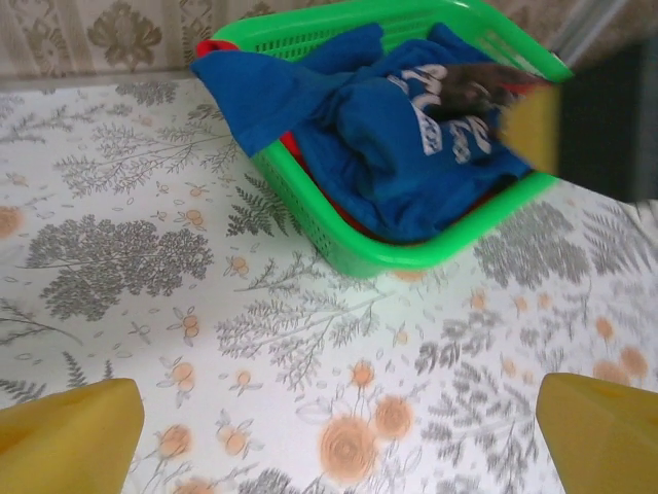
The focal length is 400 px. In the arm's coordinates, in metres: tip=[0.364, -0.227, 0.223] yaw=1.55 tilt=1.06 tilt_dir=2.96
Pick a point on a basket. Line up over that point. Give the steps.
Basket: pixel (289, 35)
Going straight down, the gripper lands at: (255, 469)
Error right in the image ~ -0.013 m, ignoring height (the point only appears right of the landing spot because of the viewpoint)
Error up in the image ~ 0.340 m
Image right, in the arm's axes = (cos(yaw), sin(yaw)) = (cos(1.55), sin(1.55)) = (0.021, 1.000)
Image up, in the arm's axes = (-sin(yaw), cos(yaw)) = (-1.000, 0.021)
Move = error right * image right + error up * image up = -0.013 * (0.021, 1.000) + 0.340 * (-1.000, 0.021) = (-0.340, -0.006) m
Target = tip + move = (0.364, -0.227) + (-0.340, -0.006) = (0.024, -0.233) m
Length of the move = sqrt((-0.340)**2 + (-0.006)**2) = 0.340 m
Lined up before the move (within 0.02 m)? 0.340 >= 0.02, so no
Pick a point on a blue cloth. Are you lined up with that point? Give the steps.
Blue cloth: pixel (405, 172)
Going straight down, the gripper lands at: (255, 469)
Error right in the image ~ 0.065 m
Error up in the image ~ 0.154 m
Image right, in the arm's axes = (cos(yaw), sin(yaw)) = (cos(1.55), sin(1.55)) = (0.021, 1.000)
Image up, in the arm's axes = (-sin(yaw), cos(yaw)) = (-1.000, 0.021)
Move = error right * image right + error up * image up = 0.065 * (0.021, 1.000) + 0.154 * (-1.000, 0.021) = (-0.153, 0.068) m
Target = tip + move = (0.364, -0.227) + (-0.153, 0.068) = (0.211, -0.159) m
Length of the move = sqrt((-0.153)**2 + 0.068**2) = 0.167 m
Lined up (within 0.02 m)? 0.167 >= 0.02, so no
